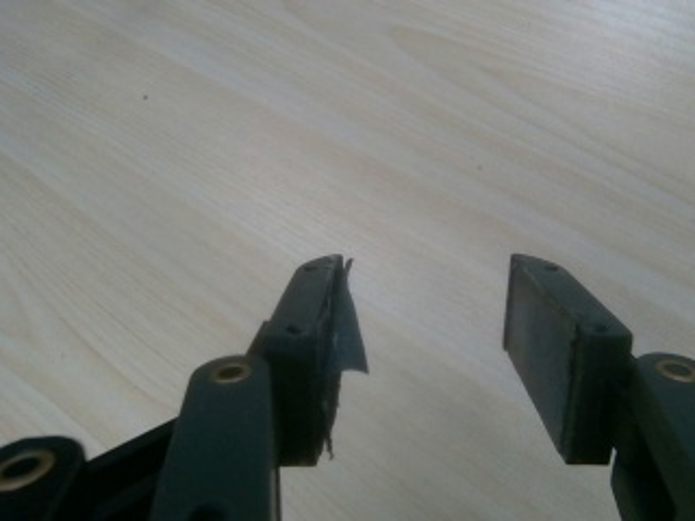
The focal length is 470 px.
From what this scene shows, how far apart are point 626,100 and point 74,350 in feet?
0.77

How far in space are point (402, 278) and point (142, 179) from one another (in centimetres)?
12.3

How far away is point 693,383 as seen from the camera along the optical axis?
61mm

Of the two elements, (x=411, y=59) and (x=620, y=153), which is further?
(x=411, y=59)

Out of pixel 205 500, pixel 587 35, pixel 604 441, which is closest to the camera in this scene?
pixel 205 500

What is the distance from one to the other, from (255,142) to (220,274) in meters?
0.06

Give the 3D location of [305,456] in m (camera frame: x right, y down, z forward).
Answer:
(-0.006, 0.031, 0.074)

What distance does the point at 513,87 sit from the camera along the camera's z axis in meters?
0.19

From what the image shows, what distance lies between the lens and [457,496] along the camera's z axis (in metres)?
0.14

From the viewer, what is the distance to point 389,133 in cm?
19.3

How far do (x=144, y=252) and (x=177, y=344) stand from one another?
43 millimetres

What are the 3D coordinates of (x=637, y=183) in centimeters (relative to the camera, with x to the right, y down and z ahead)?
(10.6, -2.8, 16.4)

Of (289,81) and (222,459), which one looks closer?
(222,459)

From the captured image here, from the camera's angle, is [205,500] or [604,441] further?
[604,441]

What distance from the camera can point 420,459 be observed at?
14.6cm

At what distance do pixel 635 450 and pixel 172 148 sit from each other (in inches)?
8.03

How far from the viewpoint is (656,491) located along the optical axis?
2.40 inches

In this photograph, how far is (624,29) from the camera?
0.621 ft

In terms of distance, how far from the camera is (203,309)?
0.18 m

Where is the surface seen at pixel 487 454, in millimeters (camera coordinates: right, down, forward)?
(43, 60, 143)

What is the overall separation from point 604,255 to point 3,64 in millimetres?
300

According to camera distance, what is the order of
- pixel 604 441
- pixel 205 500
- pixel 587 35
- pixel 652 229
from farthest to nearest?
pixel 587 35 → pixel 652 229 → pixel 604 441 → pixel 205 500

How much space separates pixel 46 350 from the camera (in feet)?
0.62
